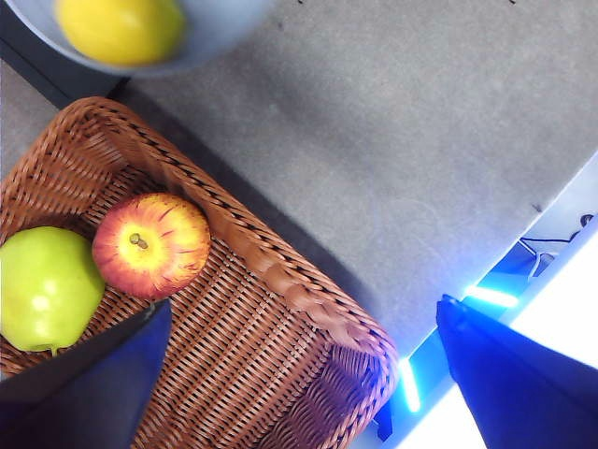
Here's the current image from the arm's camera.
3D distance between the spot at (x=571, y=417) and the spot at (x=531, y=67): 348 mm
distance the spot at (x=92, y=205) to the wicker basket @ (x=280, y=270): 172 mm
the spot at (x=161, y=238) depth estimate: 274 mm
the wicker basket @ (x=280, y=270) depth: 301 mm
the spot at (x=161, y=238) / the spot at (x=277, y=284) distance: 95 mm
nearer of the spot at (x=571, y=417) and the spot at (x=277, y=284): the spot at (x=571, y=417)
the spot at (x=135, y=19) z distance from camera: 228 mm
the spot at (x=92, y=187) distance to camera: 343 mm
